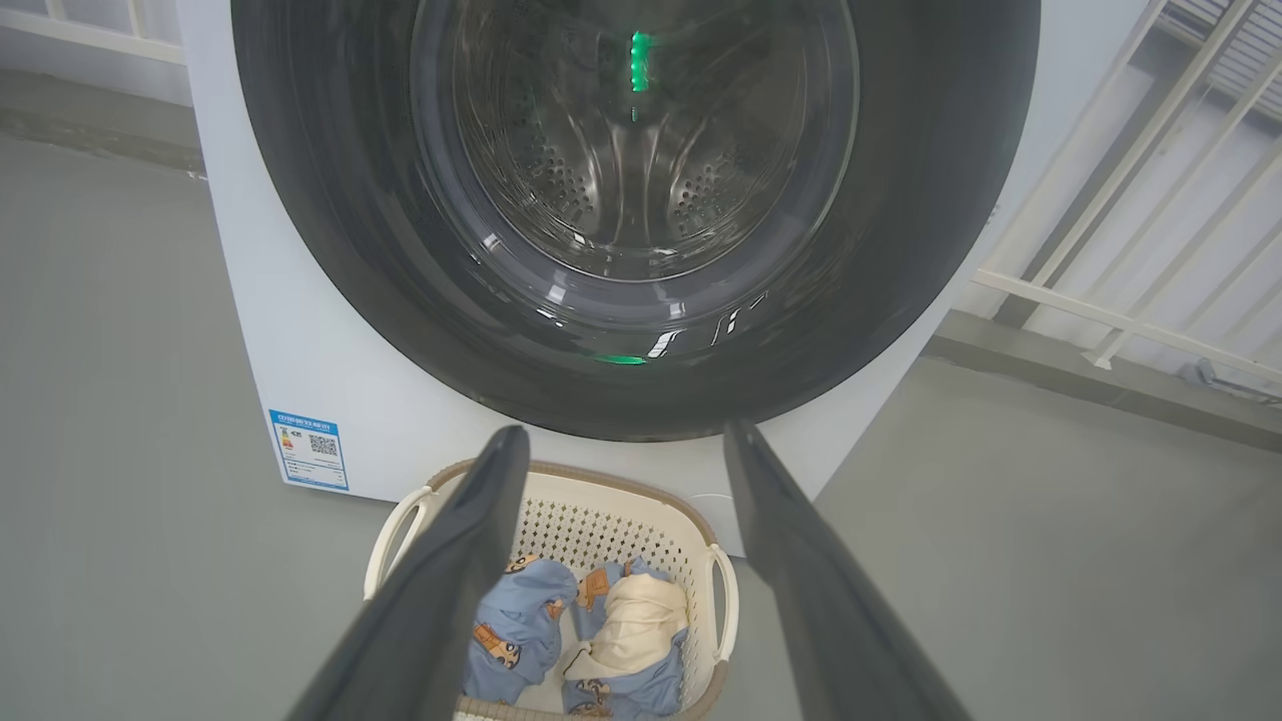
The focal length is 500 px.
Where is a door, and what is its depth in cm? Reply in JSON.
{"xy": [400, 299], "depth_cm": 36.7}
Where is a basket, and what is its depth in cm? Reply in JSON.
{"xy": [561, 485], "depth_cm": 51.2}
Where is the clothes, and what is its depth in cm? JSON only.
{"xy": [521, 625], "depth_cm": 41.3}
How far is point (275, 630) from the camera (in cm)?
43.4
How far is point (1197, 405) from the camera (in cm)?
126.7
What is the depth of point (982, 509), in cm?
80.9
